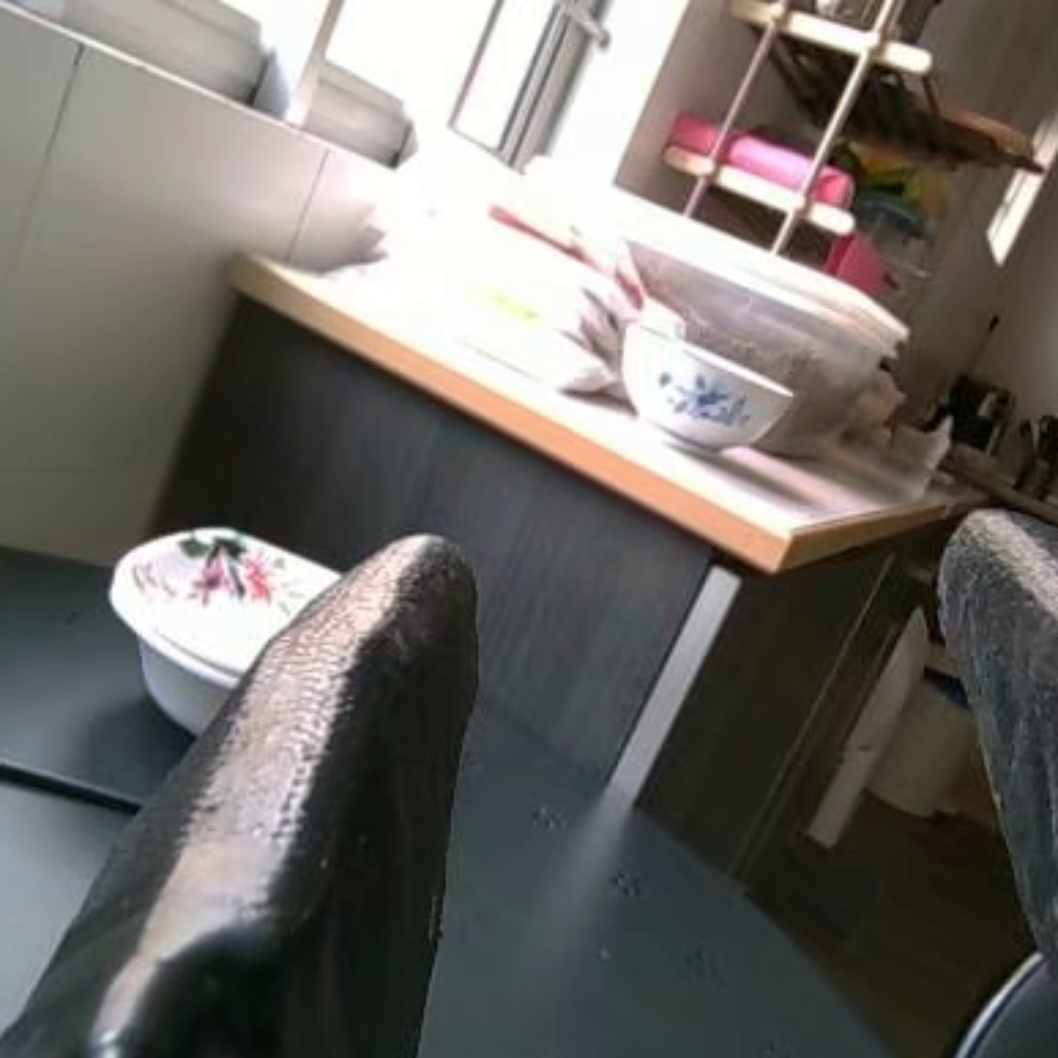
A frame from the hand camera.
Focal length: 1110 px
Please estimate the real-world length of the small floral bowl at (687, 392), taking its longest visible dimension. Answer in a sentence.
The overall length of the small floral bowl at (687, 392) works out to 11 cm.
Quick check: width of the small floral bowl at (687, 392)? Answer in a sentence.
The width across the small floral bowl at (687, 392) works out to 6 cm.
